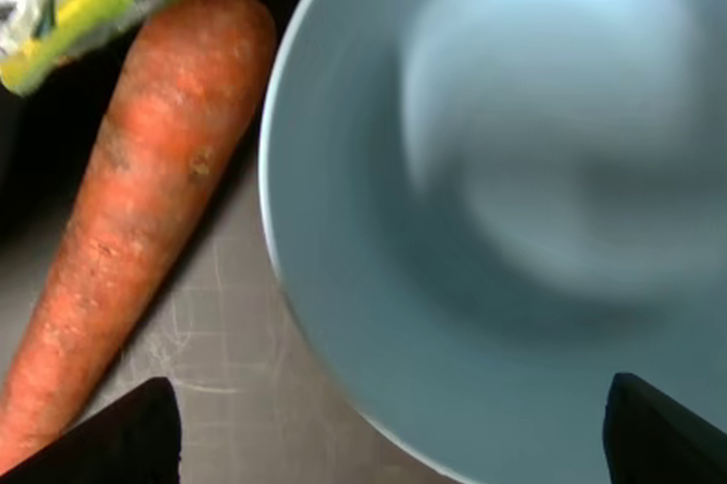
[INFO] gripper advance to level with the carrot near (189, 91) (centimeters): 4.6
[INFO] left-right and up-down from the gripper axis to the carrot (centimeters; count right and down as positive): -3.8, -4.3
